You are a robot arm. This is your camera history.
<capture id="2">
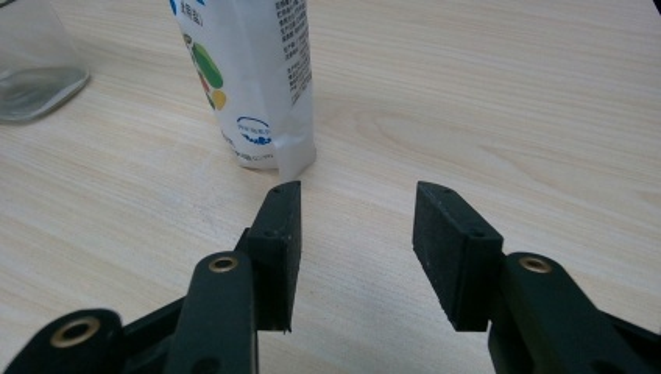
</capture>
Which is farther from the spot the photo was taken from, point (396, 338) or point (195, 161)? point (195, 161)
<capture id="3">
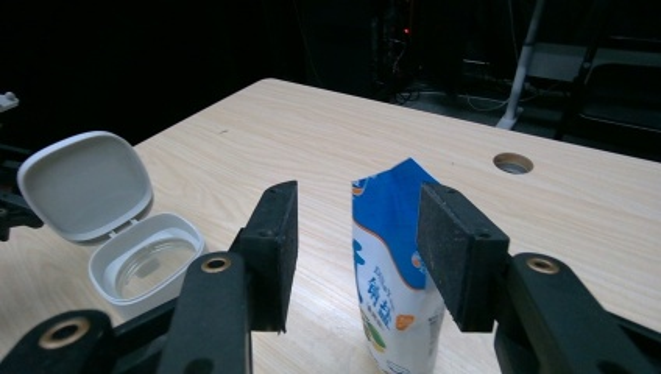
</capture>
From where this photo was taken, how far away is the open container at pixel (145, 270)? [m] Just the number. 0.277
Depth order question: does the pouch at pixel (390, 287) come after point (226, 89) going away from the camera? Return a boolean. false
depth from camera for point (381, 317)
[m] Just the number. 0.194
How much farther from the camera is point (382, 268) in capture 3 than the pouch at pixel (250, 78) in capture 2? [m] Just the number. 0.042
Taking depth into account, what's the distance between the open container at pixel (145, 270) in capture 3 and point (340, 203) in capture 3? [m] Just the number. 0.224
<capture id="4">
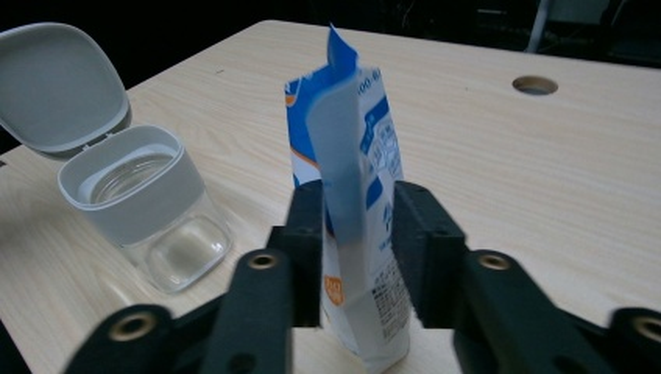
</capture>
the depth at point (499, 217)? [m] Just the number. 0.276
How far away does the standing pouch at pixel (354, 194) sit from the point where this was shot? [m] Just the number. 0.099
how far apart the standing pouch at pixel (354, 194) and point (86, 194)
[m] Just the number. 0.217
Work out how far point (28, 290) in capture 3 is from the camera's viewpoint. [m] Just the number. 0.360
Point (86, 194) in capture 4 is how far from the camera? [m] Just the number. 0.229
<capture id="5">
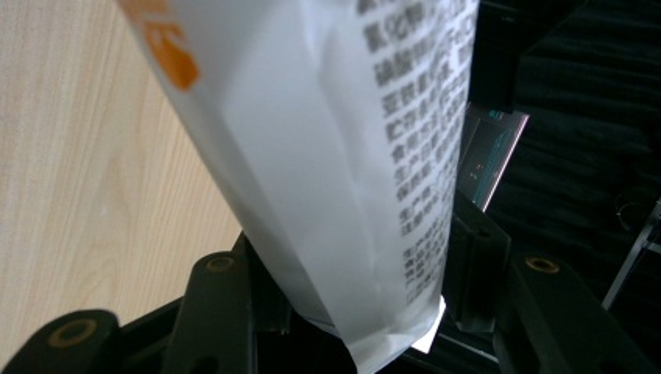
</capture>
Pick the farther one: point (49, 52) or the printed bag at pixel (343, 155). point (49, 52)
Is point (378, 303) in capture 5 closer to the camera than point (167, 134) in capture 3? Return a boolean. true
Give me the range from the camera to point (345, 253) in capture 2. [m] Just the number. 0.164
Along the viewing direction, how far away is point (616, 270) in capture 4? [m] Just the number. 0.234
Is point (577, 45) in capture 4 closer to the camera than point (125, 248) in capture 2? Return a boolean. false
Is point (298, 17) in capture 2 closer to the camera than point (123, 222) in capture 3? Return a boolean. true
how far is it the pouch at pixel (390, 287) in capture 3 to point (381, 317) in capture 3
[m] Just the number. 0.029
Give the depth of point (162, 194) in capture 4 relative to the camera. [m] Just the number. 0.211
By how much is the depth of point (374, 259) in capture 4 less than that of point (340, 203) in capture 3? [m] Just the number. 0.299
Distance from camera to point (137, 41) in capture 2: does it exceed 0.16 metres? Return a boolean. true
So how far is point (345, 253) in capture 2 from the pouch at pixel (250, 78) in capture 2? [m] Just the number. 0.090
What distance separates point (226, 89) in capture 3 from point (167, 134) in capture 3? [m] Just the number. 1.021
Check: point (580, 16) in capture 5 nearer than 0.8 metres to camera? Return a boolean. false
